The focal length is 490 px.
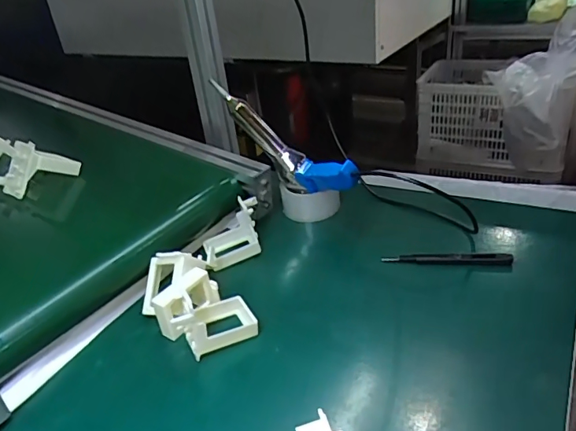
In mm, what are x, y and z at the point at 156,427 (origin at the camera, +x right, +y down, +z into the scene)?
(-132, 214, 494)

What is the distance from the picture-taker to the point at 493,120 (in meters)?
1.614

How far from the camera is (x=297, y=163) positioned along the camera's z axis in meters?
0.746

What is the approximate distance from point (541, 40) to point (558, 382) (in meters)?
1.689

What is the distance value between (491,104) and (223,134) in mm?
1139

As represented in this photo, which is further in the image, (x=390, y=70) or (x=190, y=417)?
(x=390, y=70)

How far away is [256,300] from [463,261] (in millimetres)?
267

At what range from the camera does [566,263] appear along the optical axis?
1.945ft

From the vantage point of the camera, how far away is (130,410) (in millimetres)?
512

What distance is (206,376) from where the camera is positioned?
531 millimetres

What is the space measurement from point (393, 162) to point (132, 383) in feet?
6.243

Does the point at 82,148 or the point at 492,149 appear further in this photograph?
the point at 492,149

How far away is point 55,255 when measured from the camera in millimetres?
772

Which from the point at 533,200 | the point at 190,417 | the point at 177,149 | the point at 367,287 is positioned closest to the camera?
the point at 190,417

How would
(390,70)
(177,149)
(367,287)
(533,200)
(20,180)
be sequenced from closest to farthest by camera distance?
1. (367,287)
2. (20,180)
3. (177,149)
4. (533,200)
5. (390,70)

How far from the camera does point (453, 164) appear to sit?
1.755m

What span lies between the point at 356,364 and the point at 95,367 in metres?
0.292

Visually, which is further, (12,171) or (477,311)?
(12,171)

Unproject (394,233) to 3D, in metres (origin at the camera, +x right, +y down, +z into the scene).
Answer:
(0.151, 0.026, 0.695)

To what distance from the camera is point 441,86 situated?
1.657 metres

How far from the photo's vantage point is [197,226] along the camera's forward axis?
2.346 ft

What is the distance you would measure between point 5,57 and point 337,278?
61.45 inches

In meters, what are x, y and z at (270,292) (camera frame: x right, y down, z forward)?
(-0.023, 0.098, 0.626)
